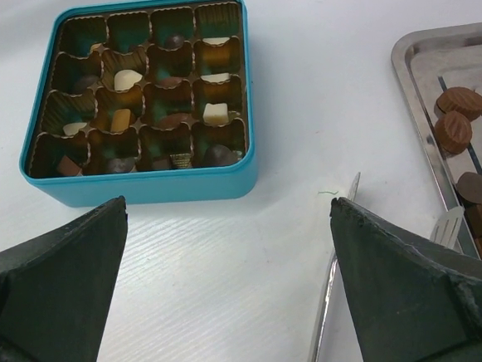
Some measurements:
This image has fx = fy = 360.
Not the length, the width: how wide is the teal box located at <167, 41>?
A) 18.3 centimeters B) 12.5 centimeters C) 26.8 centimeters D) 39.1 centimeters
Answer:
A
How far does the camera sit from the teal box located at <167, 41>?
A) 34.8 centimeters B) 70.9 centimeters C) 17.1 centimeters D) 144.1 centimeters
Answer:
A
